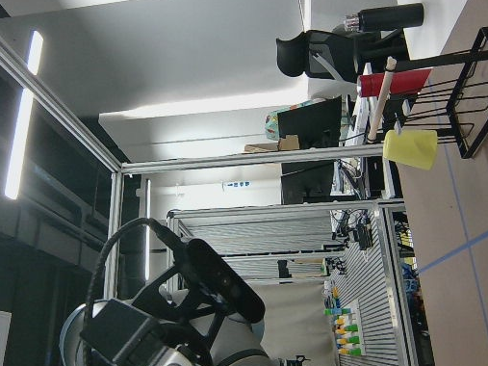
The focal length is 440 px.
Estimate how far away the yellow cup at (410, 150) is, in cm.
83.0
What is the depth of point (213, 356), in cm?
41.8
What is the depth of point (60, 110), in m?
1.137
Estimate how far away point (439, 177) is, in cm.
104.7
